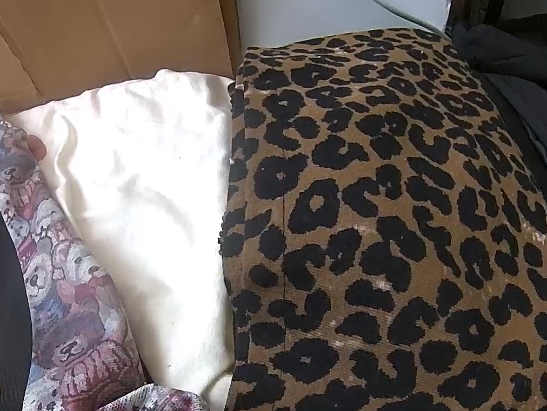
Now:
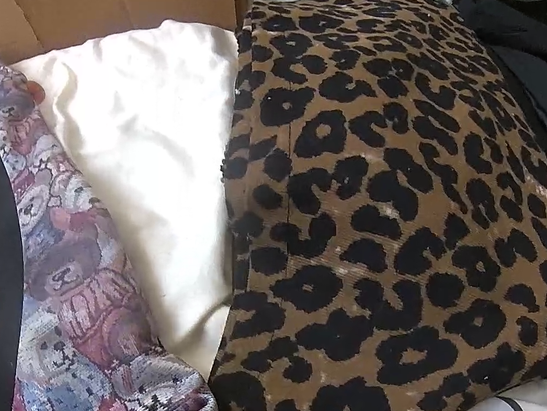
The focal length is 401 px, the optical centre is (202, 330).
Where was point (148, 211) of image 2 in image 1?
[153, 279]
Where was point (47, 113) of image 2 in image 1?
[49, 172]
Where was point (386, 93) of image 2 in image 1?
[378, 155]
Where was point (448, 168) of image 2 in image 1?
[442, 230]
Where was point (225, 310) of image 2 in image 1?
[227, 378]
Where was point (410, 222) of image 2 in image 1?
[403, 293]
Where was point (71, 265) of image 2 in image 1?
[77, 339]
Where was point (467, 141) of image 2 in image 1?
[462, 197]
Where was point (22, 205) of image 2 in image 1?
[28, 275]
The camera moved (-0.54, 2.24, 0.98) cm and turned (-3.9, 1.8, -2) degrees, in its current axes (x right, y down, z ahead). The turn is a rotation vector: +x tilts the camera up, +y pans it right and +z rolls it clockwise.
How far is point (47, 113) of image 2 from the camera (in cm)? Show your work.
Same point in image 1: (49, 172)
Lens distortion: too large to triangulate
Estimated depth ≈ 28.8 cm
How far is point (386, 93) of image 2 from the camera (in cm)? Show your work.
Same point in image 1: (378, 155)
Lens distortion: too large to triangulate
Estimated depth ≈ 15.8 cm
